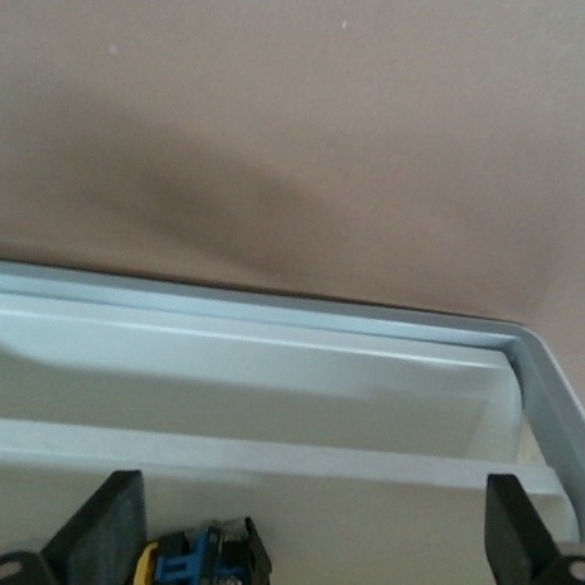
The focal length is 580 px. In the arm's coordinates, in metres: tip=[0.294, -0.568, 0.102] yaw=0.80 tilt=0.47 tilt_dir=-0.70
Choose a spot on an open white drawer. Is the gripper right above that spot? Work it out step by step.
Open white drawer: pixel (243, 370)
Where the gripper would land: (317, 304)
Offset right in the picture ~ -0.034 m
Offset up in the picture ~ -0.025 m
Picture right, in the arm's axes = (cos(yaw), sin(yaw)) = (cos(0.80), sin(0.80)) = (0.697, 0.717)
Picture up, in the arm's axes = (-sin(yaw), cos(yaw)) = (-0.717, 0.697)
Move = offset right * picture right + offset up * picture up = -0.034 * (0.697, 0.717) + (-0.025) * (-0.717, 0.697) = (-0.006, -0.042) m
New position = tip + move = (0.294, -0.568) + (-0.006, -0.042) = (0.288, -0.610) m
Length of the move = sqrt((-0.006)**2 + (-0.042)**2) = 0.042 m
Lined up (within 0.02 m)? 0.042 >= 0.02, so no
